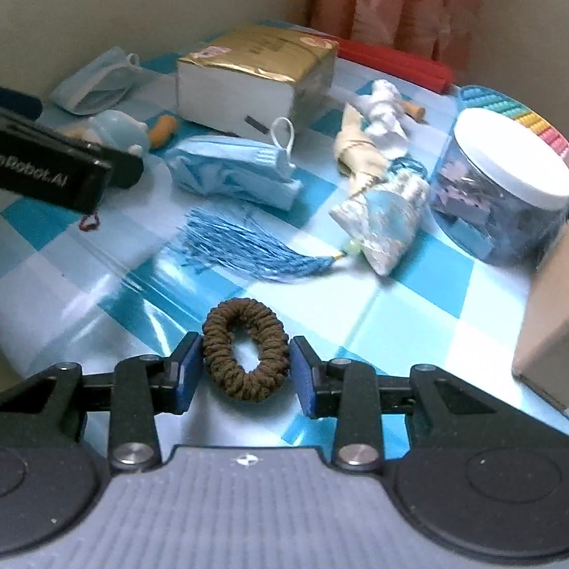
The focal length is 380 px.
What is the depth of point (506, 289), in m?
0.210
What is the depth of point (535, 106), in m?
0.831
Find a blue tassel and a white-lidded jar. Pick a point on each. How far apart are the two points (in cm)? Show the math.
Blue tassel: at (210, 240), depth ≈ 21.3 cm
White-lidded jar: at (503, 191), depth ≈ 18.9 cm
Gap in the image plane ≈ 17.6 cm
Depth gap = 21.3 - 18.9 = 2.4 cm
Straight-line distance = √(gap in the image plane² + depth gap²) = √(17.6² + 2.4²) = 17.8 cm
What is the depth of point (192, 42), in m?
0.432
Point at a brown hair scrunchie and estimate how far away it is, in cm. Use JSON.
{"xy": [247, 314], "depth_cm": 16.2}
